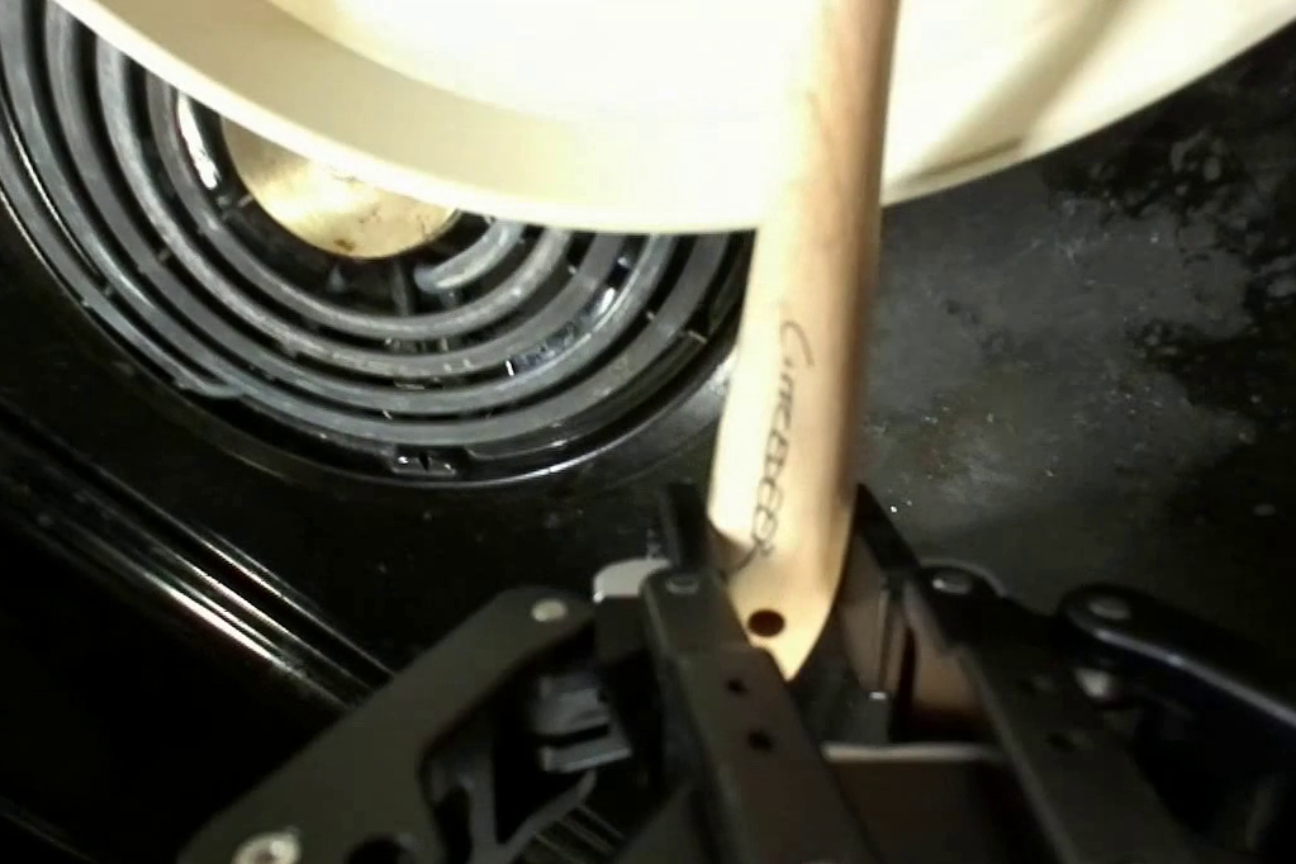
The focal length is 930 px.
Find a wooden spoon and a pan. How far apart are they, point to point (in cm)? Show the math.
Wooden spoon: pixel (806, 379), depth ≈ 14.3 cm
Pan: pixel (546, 177), depth ≈ 16.8 cm
Gap across the image ≈ 5.7 cm
Depth gap = 16.8 - 14.3 = 2.5 cm
Distance = √(gap across the image² + depth gap²) = √(5.7² + 2.5²) = 6.2 cm
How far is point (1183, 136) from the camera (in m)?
0.205
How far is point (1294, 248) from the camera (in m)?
0.215
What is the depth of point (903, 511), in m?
0.276
